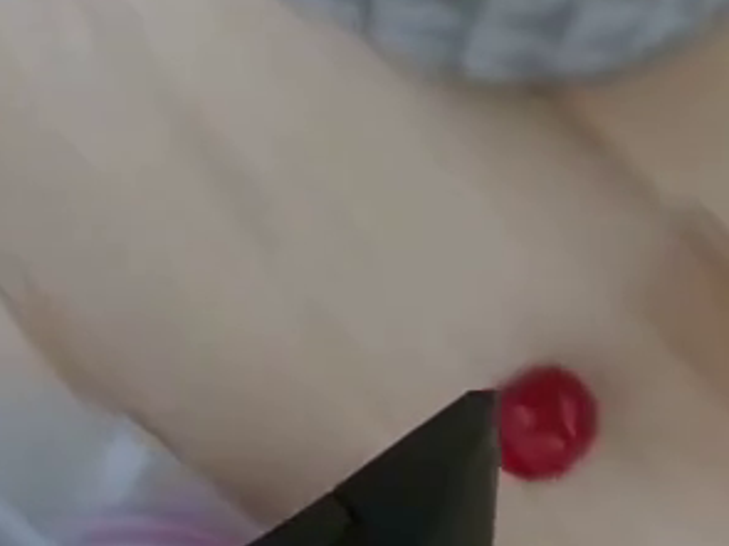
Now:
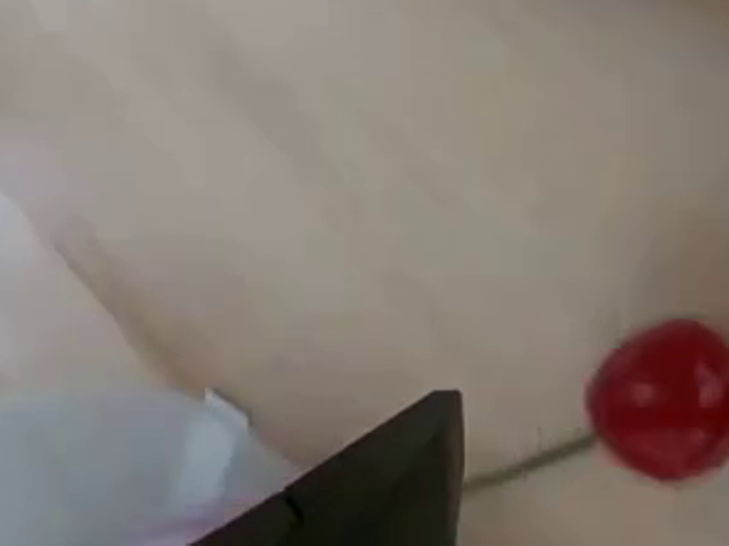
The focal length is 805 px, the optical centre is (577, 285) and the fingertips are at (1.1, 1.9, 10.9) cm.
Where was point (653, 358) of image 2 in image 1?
[532, 390]
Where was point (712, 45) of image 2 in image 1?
[589, 187]
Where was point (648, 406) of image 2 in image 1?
[526, 423]
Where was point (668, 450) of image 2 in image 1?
[537, 457]
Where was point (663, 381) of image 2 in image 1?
[538, 406]
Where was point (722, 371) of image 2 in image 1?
[579, 402]
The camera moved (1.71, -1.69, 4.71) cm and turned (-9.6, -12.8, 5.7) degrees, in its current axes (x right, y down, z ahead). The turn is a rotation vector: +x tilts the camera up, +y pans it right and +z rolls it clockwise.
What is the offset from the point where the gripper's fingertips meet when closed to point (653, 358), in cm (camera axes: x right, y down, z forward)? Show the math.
Same point in image 1: (532, 390)
Lens distortion: small
With the camera's turn undone = (532, 390) rotated by (9.6, 12.8, -5.7) degrees = (717, 250)
Disparity in y = 250 - 358 = -108 px
Pixels from centre = 250 - 285 = -35 px
Depth = (focal length × move down - pixels from centre × move ahead) / disparity = (805 × (-1.69) - (-35) × 4.71) / (-108) = (-1360.45 - (-164.85)) / (-108) = -1195.6 / (-108) = 11.1 cm
Right of the camera = (x - centre x) × depth / focal length = (653 - 577) × 11.1 / 805 = 1.0 cm
Down from the camera = (y - centre y) × depth / focal length = (358 - 285) × 11.1 / 805 = 1.0 cm
Offset = (right, down, depth) - fingertips = (1.0, 1.0, 11.1) - (1.1, 1.9, 10.9) = (-0.1, -0.9, 0.2) cm
Between the fingers? yes
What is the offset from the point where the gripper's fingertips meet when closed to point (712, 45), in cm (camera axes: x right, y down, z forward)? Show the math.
Same point in image 1: (589, 187)
Lens distortion: small
With the camera's turn undone = (589, 187) rotated by (9.6, 12.8, -5.7) degrees = (759, 31)
Disparity in x = 759 - 712 = 47 px
Pixels from centre = 759 - 577 = 182 px
Depth = (focal length × move right - pixels from centre × move ahead) / disparity = (805 × 1.71 - 182 × 4.71) / 47 = (1376.55 - 857.22) / 47 = 519.33 / 47 = 11.0 cm
Right of the camera = (x - centre x) × depth / focal length = (712 - 577) × 11.0 / 805 = 1.8 cm
Down from the camera = (y - centre y) × depth / focal length = (45 - 285) × 11.0 / 805 = -3.3 cm
Offset = (right, down, depth) - fingertips = (1.8, -3.3, 11.0) - (1.1, 1.9, 10.9) = (0.7, -5.2, 0.1) cm
Between the fingers? no
